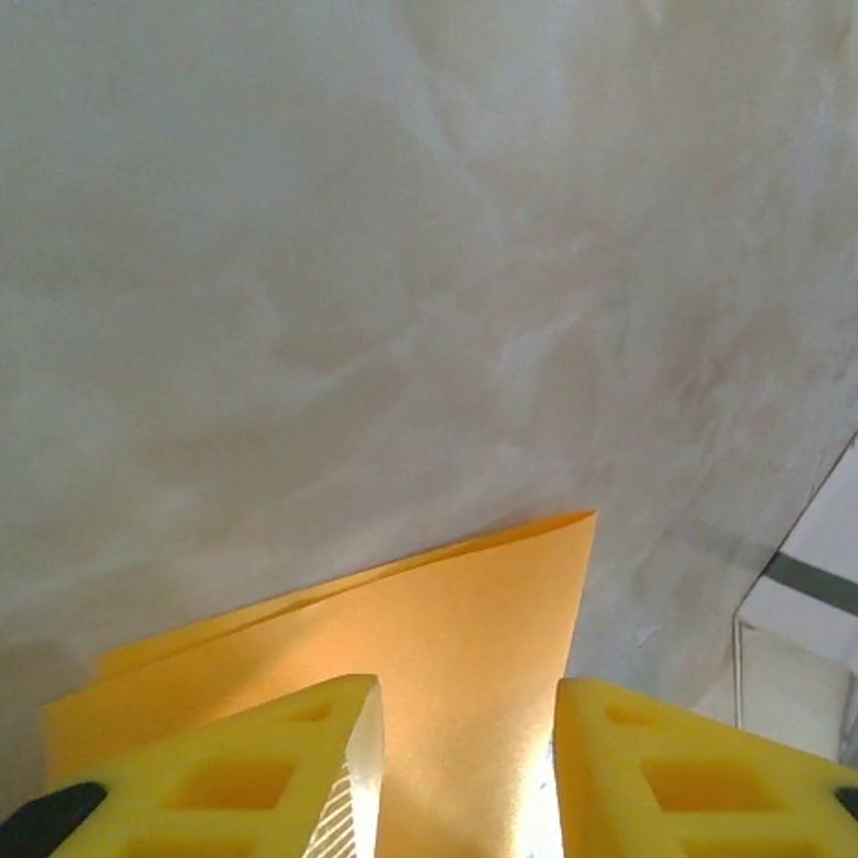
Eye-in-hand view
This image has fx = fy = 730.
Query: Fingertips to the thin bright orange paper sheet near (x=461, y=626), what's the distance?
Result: About 3.6 cm.
